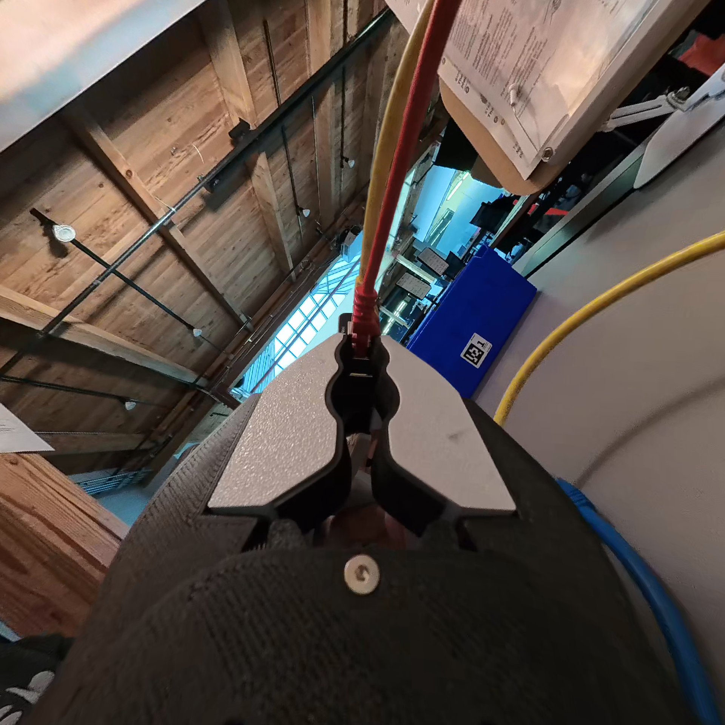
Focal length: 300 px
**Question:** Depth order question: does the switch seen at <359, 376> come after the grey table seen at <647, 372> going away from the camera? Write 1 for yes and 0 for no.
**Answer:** 0

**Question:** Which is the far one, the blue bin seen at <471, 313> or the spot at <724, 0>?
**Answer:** the spot at <724, 0>

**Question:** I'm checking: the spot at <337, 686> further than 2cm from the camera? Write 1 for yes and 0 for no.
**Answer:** 1

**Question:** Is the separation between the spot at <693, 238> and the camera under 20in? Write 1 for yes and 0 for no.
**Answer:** 1

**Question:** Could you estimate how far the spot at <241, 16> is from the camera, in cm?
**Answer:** 249.6cm

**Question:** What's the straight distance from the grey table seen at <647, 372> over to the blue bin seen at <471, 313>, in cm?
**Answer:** 26.1cm

